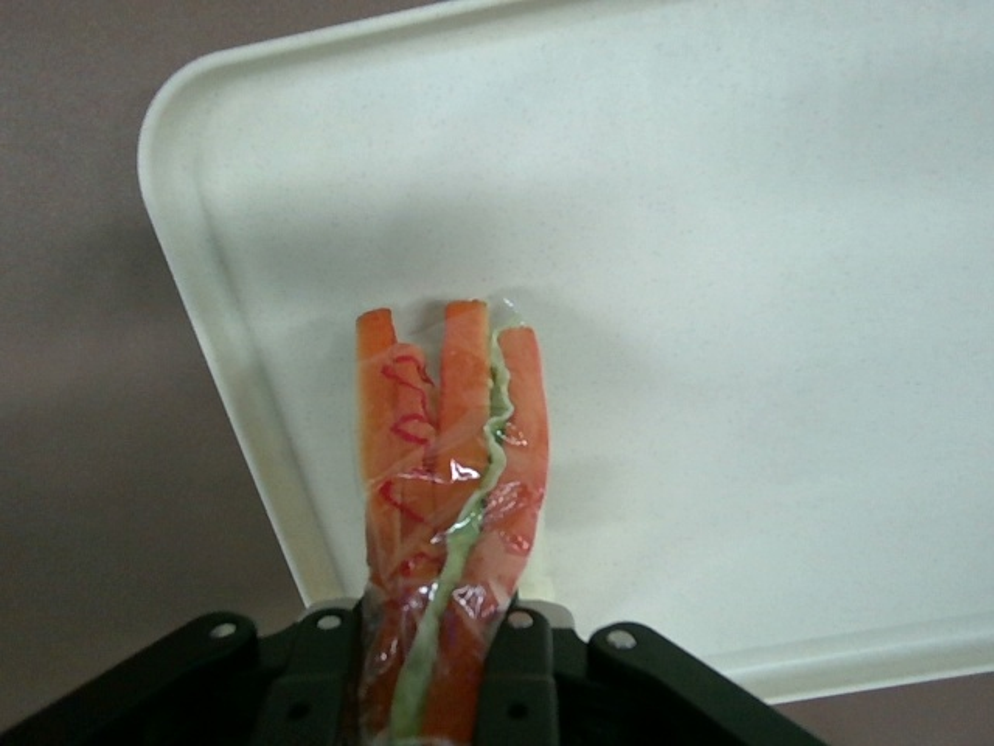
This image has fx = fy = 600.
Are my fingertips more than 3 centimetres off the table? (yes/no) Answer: Yes.
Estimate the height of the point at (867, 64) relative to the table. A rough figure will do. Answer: It's 0 centimetres up.
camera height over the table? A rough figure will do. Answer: It's 19 centimetres up.
